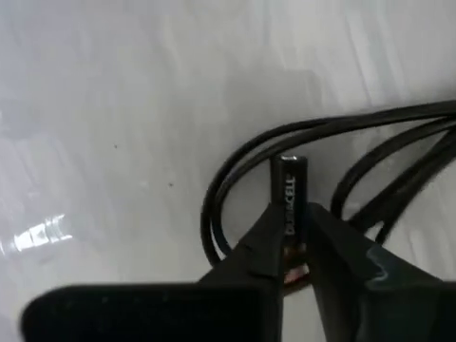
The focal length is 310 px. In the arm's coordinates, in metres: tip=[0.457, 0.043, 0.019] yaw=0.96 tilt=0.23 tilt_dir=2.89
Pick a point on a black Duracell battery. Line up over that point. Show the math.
Black Duracell battery: at (288, 185)
Spot straight below the gripper: (298, 206)
Error right in the image ≈ -0.004 m
Error up in the image ≈ 0.012 m
Image right, in the arm's axes = (cos(yaw), sin(yaw)) = (cos(0.96), sin(0.96)) = (0.574, 0.819)
Image up, in the arm's axes = (-sin(yaw), cos(yaw)) = (-0.819, 0.574)
Move = error right · image right + error up · image up = -0.004 · (0.574, 0.819) + 0.012 · (-0.819, 0.574) = (-0.012, 0.004) m
Target = tip + move = (0.457, 0.043) + (-0.012, 0.004) = (0.445, 0.047) m
Distance to move = √((-0.012)² + 0.004²) = 0.013 m
Lined up before moving (within 0.02 m)? 0.013 < 0.02, so yes
